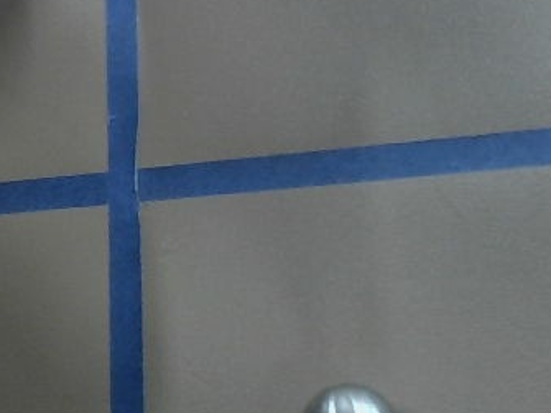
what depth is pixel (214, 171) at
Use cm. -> That's 21.5 centimeters.
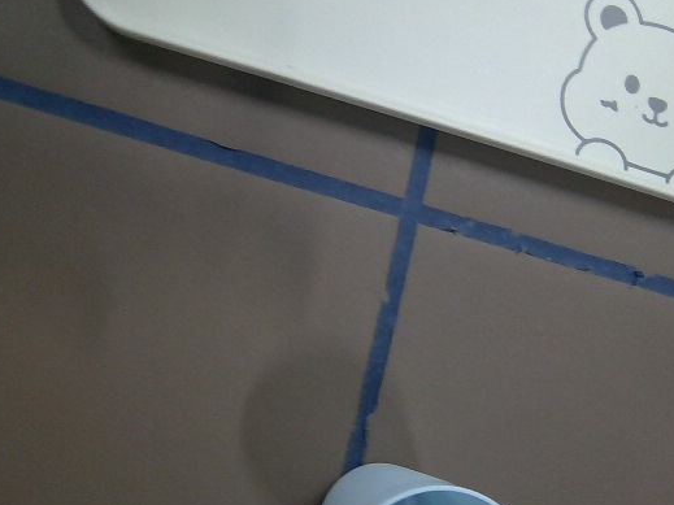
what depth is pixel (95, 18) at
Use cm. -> That's 28.4 centimeters.
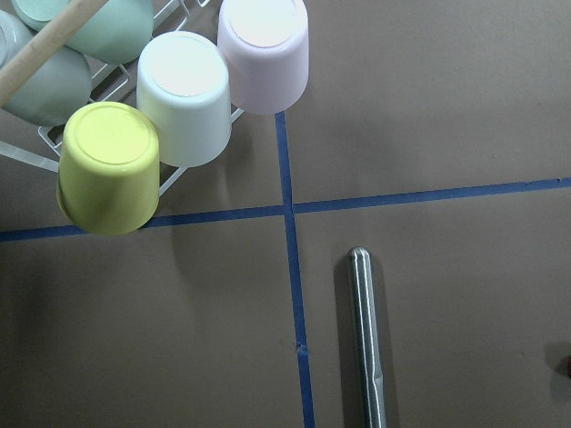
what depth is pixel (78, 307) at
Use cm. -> That's 40.7 centimeters.
